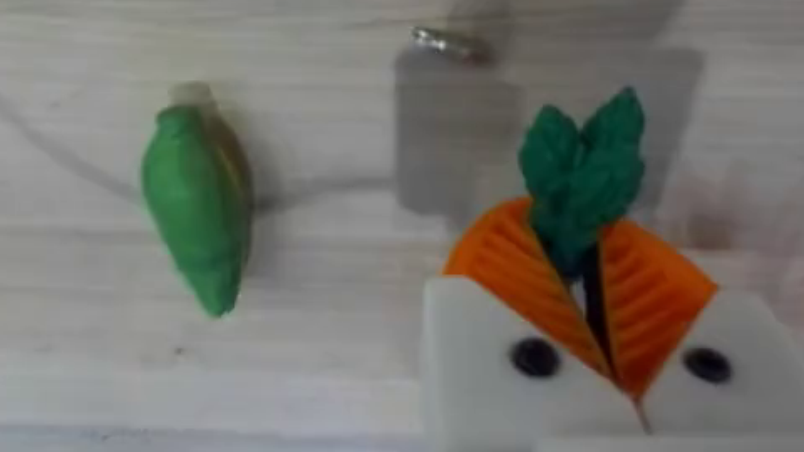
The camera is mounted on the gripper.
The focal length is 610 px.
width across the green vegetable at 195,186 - 3.4 centimeters.
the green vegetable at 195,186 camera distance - 20.6 centimeters.
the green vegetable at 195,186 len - 6.8 centimeters.
